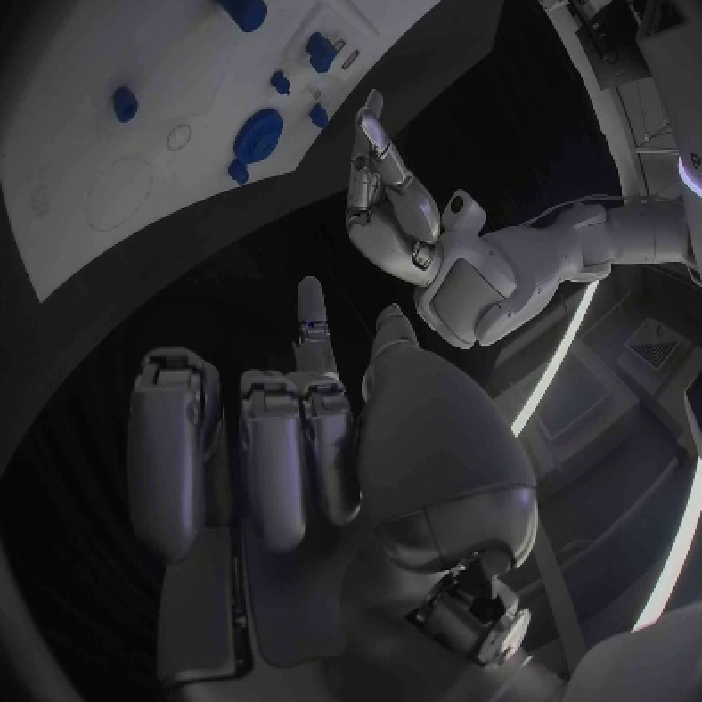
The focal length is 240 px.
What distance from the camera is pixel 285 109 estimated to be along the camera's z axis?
0.22 metres

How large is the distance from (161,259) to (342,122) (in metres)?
0.34

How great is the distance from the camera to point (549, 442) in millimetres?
1874

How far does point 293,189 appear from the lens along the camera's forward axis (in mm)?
446

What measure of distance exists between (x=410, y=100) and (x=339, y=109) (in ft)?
0.91

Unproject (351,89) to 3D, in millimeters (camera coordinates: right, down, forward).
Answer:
(-3, -305, 269)

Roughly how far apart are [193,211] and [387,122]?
0.49 metres

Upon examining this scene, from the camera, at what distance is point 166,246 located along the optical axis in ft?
0.80

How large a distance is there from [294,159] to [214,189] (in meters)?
0.16

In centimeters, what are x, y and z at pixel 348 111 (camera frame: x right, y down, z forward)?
(-0.8, -31.9, 32.2)

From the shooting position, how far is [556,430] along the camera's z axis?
6.048 feet

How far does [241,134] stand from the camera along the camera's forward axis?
0.638 feet

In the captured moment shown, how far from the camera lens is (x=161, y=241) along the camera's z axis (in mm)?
227

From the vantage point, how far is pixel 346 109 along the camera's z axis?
315mm

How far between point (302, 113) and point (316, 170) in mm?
218

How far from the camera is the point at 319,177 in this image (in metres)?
0.50

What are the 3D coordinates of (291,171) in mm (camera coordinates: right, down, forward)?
(-108, -254, 373)

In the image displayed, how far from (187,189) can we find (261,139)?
0.09m
